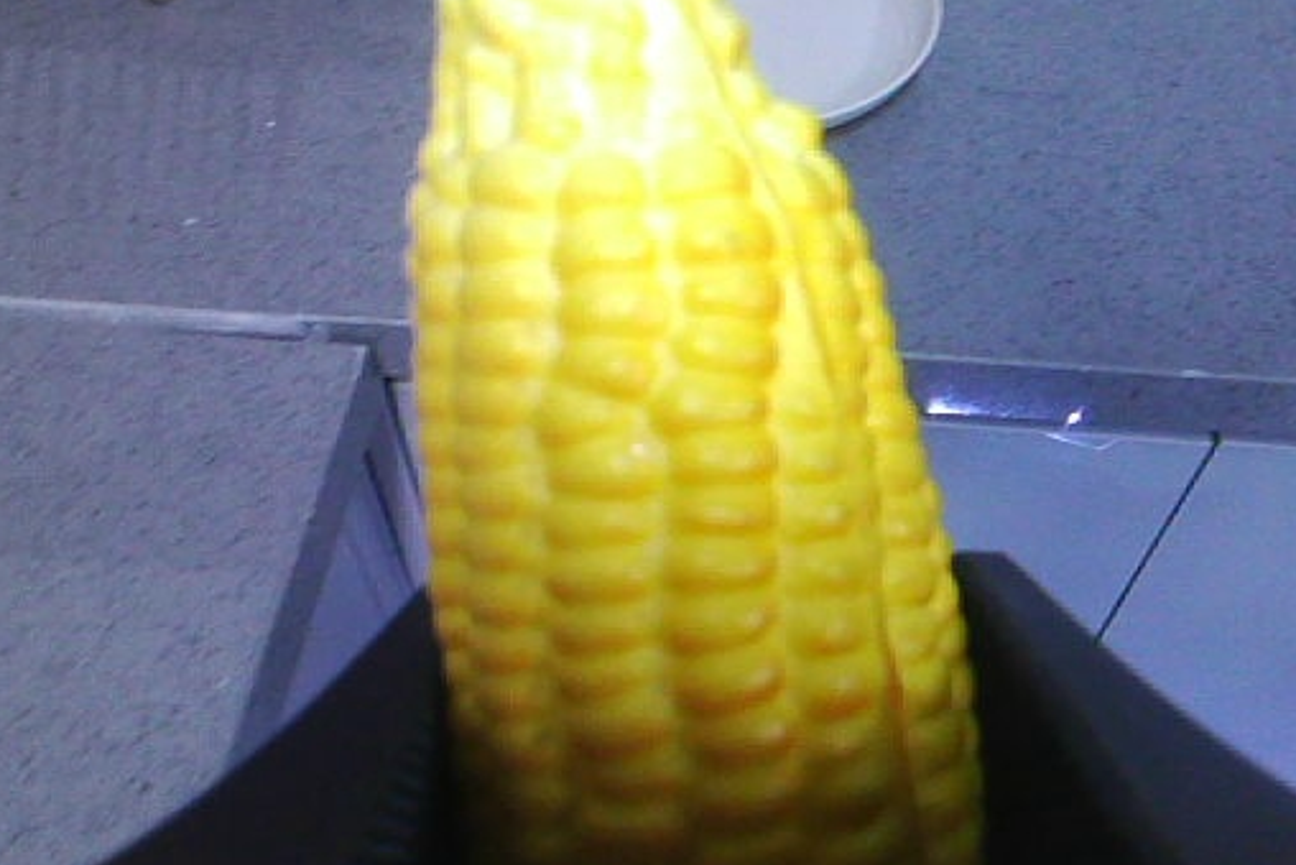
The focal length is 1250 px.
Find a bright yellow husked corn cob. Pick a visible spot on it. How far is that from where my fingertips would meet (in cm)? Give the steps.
Where the fingertips would meet: at (717, 646), depth ≈ 12.0 cm
Bright yellow husked corn cob: at (697, 606), depth ≈ 8.8 cm
Forward = object depth − fingertip depth = 8.8 − 12.0 = -3.2 cm
Right of the fingertips ≈ -0.1 cm
Down from the fingertips ≈ -1.1 cm
Straight-line distance = √(forward² + right² + down²) = √((-3.2)² + (-0.1)² + (-1.1)²) = 3.4 cm
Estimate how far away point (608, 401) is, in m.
0.09
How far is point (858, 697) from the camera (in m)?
0.09
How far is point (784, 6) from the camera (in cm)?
73.1
